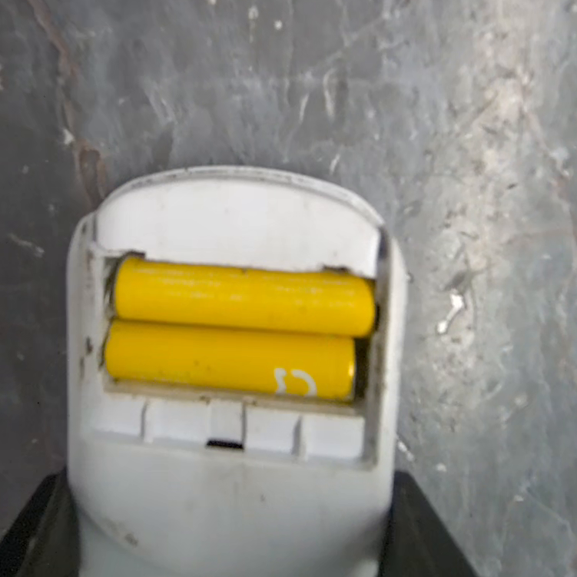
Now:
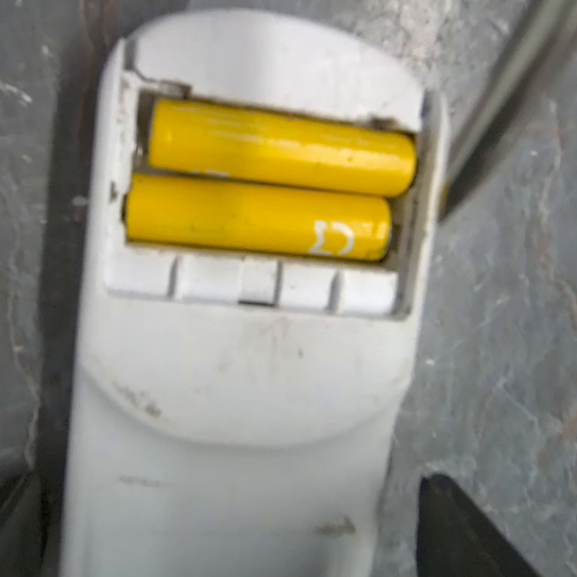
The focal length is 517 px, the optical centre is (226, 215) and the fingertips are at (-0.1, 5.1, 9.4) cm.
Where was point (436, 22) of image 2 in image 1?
[423, 136]
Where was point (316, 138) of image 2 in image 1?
[267, 291]
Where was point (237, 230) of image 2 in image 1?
[201, 376]
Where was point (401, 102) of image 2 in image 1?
[353, 250]
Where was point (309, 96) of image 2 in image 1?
[256, 253]
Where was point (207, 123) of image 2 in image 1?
[163, 283]
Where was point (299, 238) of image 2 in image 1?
[262, 383]
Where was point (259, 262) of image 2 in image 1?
[225, 405]
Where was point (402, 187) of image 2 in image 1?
[365, 329]
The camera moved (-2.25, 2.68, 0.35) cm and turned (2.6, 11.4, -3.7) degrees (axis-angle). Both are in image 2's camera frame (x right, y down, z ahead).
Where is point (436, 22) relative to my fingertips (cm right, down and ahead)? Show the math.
Same point in image 1: (423, 136)
Lens distortion: small
Corrected for the turn = (423, 136) rotated by (-2.6, -11.4, 3.7) degrees = (315, 172)
Disparity in y = 172 - 22 = 150 px
Pixels from centre = 172 - 215 = -43 px
Depth = (focal length × move down - pixels from centre × move ahead) / disparity = (517 × 2.68 - (-43) × 0.35) / 150 = (1385.56 - (-15.05)) / 150 = 1400.61 / 150 = 9.3 cm
Right of the camera ≈ 3.8 cm
Down from the camera ≈ -3.2 cm
Offset = (right, down, depth) - fingertips = (3.8, -3.2, 9.3) - (-0.1, 5.1, 9.4) = (3.9, -8.3, -0.1) cm
Would closing now pinch that exact spot? no
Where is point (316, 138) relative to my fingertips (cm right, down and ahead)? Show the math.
Same point in image 1: (267, 291)
Lens distortion: small
Corrected for the turn = (267, 291) rotated by (-2.6, -11.4, 3.7) degrees = (158, 315)
Disparity in y = 315 - 138 = 177 px
Pixels from centre = 315 - 215 = 100 px
Depth = (focal length × move down - pixels from centre × move ahead) / disparity = (517 × 2.68 - 100 × 0.35) / 177 = (1385.56 - 35) / 177 = 1350.56 / 177 = 7.6 cm
Right of the camera = (x - centre x) × depth / focal length = (316 - 226) × 7.6 / 517 = 1.3 cm
Down from the camera = (y - centre y) × depth / focal length = (138 - 215) × 7.6 / 517 = -1.1 cm
Offset = (right, down, depth) - fingertips = (1.3, -1.1, 7.6) - (-0.1, 5.1, 9.4) = (1.4, -6.2, -1.8) cm
Would closing now pinch that exact spot? no
